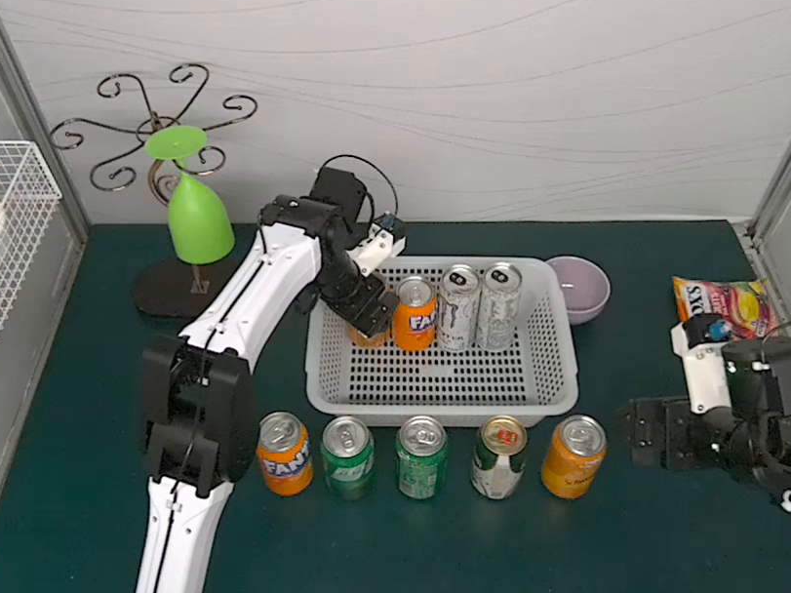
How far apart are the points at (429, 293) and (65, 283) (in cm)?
64.4
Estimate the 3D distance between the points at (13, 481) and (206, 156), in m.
0.510
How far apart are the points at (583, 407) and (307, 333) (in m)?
0.375
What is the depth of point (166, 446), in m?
0.626
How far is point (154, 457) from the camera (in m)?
0.628
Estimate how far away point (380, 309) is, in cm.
91.2
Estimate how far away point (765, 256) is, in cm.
128.1
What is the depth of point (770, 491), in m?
0.554
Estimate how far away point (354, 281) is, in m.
0.894
